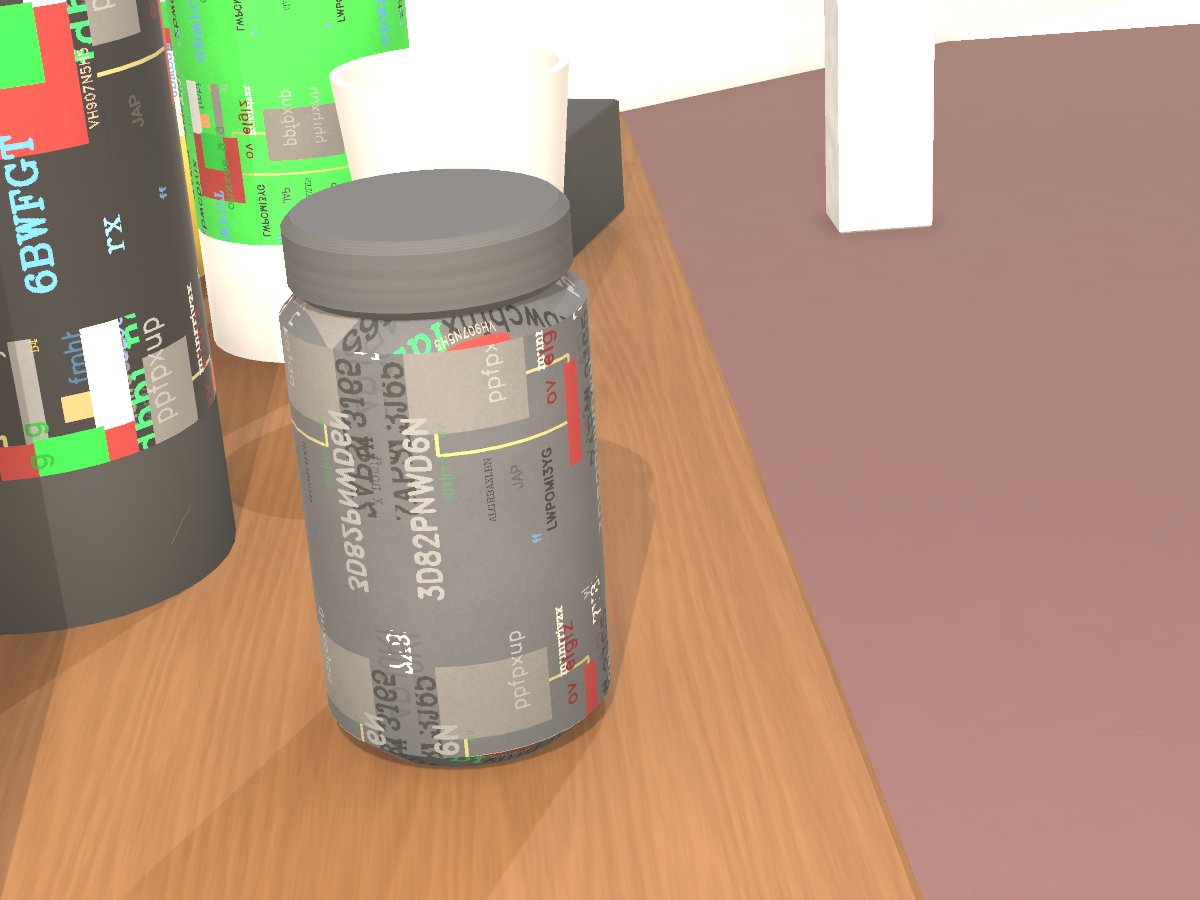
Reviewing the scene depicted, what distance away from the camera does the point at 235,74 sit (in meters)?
0.586

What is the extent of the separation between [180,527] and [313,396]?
119mm

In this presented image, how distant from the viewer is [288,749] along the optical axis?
15.71 inches

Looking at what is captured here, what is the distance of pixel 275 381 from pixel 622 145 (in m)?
0.310

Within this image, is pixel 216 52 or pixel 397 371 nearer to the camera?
pixel 397 371

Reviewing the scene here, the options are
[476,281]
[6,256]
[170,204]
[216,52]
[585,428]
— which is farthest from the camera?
[216,52]

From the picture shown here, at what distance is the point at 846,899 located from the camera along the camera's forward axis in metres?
0.341

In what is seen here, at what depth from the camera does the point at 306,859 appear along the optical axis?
0.362 m

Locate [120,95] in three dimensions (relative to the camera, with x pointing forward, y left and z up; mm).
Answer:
(427, 108, 80)

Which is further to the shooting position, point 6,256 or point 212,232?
point 212,232

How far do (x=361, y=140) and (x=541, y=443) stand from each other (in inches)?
8.16

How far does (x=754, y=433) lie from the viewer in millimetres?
2662

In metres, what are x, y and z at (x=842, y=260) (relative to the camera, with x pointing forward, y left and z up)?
(3.379, -0.432, 0.338)

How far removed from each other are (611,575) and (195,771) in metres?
0.119

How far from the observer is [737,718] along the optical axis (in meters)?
0.400

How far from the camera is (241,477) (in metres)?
0.535

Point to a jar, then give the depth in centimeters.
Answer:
(447, 461), 35.6 centimeters

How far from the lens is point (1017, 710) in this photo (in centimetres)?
194.2
